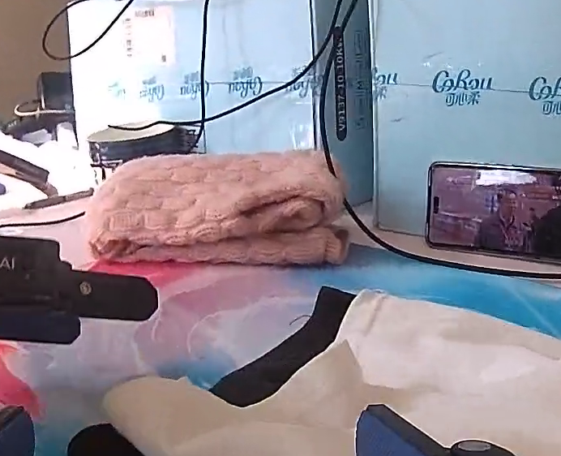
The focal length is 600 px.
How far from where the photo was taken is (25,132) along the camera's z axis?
939mm

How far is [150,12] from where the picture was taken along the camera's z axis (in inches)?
29.28

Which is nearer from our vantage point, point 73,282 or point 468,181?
point 73,282

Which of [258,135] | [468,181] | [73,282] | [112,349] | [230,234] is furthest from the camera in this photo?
[258,135]

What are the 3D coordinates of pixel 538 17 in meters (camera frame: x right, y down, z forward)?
(0.225, -0.180, 0.463)

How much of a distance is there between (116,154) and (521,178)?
1.484 ft

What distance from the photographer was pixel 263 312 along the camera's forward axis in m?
0.401

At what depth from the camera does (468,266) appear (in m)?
0.476

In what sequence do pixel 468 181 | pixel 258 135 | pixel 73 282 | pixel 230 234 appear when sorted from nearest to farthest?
pixel 73 282 → pixel 230 234 → pixel 468 181 → pixel 258 135

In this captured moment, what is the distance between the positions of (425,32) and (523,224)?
0.188 meters

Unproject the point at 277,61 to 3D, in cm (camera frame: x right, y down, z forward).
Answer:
(0.0, -17.7, 62.9)

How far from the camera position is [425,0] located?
0.509 metres

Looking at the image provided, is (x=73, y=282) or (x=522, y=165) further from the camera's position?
(x=522, y=165)

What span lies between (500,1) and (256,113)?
299 millimetres

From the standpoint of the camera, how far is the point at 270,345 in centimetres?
35.3

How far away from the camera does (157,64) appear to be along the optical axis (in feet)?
2.499

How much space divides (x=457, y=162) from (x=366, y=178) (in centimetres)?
16.8

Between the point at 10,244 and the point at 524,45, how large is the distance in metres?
0.450

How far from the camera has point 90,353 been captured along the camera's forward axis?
337 mm

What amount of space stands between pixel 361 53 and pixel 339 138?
101 mm

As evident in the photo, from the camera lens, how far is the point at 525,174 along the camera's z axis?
495 mm

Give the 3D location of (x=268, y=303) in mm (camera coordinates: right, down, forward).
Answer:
(-8, 51, 414)
